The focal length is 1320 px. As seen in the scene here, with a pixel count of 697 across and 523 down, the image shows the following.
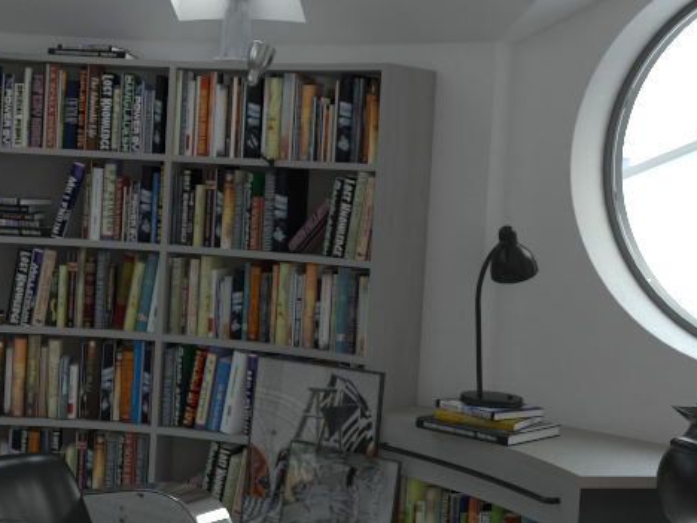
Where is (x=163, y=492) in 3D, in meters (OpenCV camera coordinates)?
(-0.54, 0.67, 3.81)

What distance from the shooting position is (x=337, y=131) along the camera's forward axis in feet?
17.4

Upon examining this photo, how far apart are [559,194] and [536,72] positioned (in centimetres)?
49

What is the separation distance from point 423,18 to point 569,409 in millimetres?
1628

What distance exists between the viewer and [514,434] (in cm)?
474

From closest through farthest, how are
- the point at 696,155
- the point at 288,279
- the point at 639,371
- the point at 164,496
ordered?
the point at 164,496
the point at 639,371
the point at 288,279
the point at 696,155

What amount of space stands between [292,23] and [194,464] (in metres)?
1.98

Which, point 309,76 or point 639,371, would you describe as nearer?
point 639,371

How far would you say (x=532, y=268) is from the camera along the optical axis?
4.96 metres

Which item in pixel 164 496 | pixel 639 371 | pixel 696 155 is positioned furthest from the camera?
pixel 696 155

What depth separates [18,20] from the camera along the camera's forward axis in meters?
5.65

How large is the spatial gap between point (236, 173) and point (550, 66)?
1343 millimetres

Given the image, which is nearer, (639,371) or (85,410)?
(639,371)

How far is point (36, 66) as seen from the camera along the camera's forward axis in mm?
5726

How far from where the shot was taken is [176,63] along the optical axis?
546cm

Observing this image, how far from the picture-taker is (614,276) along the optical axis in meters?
5.20

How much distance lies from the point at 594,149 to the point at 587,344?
783 millimetres

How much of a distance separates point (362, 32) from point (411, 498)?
1904 millimetres

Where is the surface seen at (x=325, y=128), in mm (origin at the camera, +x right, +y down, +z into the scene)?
(-95, -534, 5312)

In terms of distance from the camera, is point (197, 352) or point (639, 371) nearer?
point (639, 371)

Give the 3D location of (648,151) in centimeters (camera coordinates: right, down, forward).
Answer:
(792, -295, 3599)

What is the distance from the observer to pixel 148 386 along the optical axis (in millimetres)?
5594

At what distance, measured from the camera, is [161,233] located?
18.1ft
